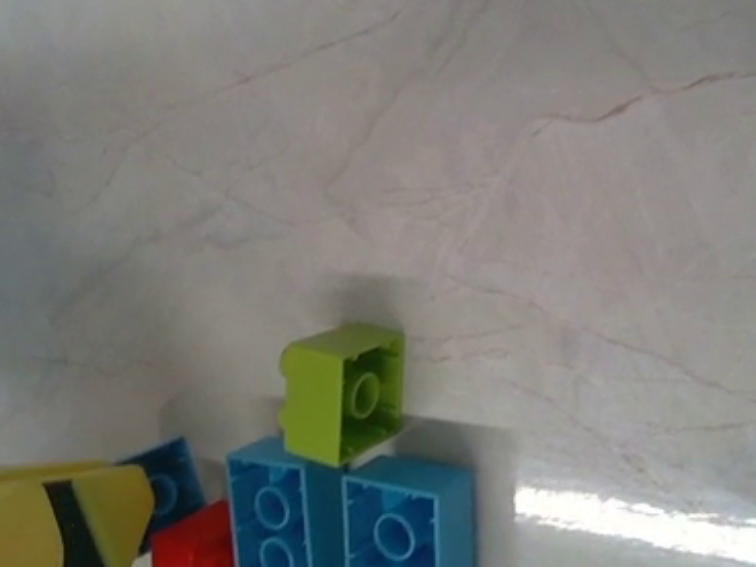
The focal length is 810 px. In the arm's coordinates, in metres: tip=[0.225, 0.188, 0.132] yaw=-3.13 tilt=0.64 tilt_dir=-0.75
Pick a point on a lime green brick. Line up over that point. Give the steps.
Lime green brick: at (344, 370)
Going straight down, the gripper lands at: (691, 338)
Gap right in the image ~ -0.089 m
Gap up in the image ~ -0.012 m
Image right, in the arm's axes = (cos(yaw), sin(yaw)) = (cos(-3.13), sin(-3.13)) = (-1.000, -0.012)
Image up, in the arm's axes = (-sin(yaw), cos(yaw)) = (0.012, -1.000)
Move = gap right * image right + gap up * image up = -0.089 * (-1.000, -0.012) + (-0.012) * (0.012, -1.000) = (0.089, 0.013) m
Target = tip + move = (0.225, 0.188) + (0.089, 0.013) = (0.314, 0.201) m
Distance to move = sqrt(0.089**2 + 0.013**2) = 0.090 m
Lined up before moving (within 0.02 m)? 0.090 >= 0.02, so no
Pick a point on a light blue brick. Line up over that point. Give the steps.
Light blue brick: at (407, 508)
Going straight down, the gripper lands at: (691, 338)
Gap right in the image ~ -0.075 m
Gap up in the image ~ -0.050 m
Image right, in the arm's axes = (cos(yaw), sin(yaw)) = (cos(-3.13), sin(-3.13)) = (-1.000, -0.012)
Image up, in the arm's axes = (-sin(yaw), cos(yaw)) = (0.012, -1.000)
Move = gap right * image right + gap up * image up = -0.075 * (-1.000, -0.012) + (-0.050) * (0.012, -1.000) = (0.074, 0.051) m
Target = tip + move = (0.225, 0.188) + (0.074, 0.051) = (0.299, 0.239) m
Distance to move = sqrt(0.074**2 + 0.051**2) = 0.090 m
Lined up before moving (within 0.02 m)? 0.090 >= 0.02, so no
